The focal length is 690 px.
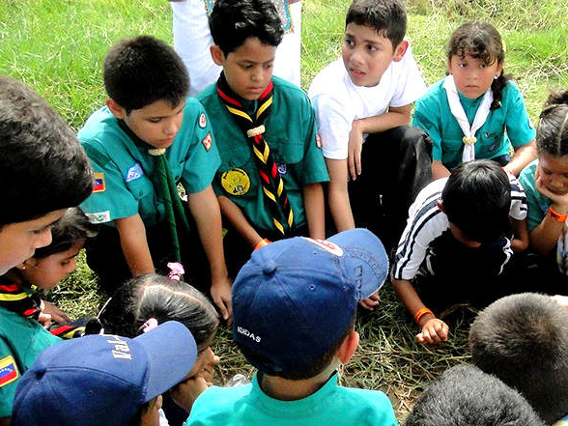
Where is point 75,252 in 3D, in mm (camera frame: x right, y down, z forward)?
(-735, 141, 2495)

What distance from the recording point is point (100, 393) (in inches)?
64.8

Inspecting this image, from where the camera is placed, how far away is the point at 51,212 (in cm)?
183

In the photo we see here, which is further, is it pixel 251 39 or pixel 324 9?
pixel 324 9

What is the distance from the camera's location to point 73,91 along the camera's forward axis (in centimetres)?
443

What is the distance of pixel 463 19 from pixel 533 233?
9.97 feet

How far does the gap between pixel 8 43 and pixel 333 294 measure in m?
4.19

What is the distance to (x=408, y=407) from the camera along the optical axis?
2.77m

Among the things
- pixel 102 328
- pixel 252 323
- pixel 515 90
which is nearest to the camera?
pixel 252 323

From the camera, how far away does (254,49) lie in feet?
9.77

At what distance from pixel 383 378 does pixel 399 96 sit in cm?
154

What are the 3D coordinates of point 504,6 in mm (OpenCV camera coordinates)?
(1836, -1720, 5704)

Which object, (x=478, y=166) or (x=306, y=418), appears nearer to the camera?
(x=306, y=418)

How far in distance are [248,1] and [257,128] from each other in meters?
0.55

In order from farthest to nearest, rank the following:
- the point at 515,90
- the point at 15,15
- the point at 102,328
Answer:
the point at 15,15 → the point at 515,90 → the point at 102,328

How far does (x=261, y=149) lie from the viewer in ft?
10.5

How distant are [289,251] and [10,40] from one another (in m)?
4.17

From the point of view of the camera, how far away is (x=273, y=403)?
1.62m

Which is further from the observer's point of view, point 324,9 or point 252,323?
point 324,9

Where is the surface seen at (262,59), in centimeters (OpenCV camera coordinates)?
(-9, -66, 301)

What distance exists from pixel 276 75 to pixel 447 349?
5.10ft

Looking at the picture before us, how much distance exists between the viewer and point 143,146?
2894 millimetres

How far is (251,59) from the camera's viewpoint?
2998 mm
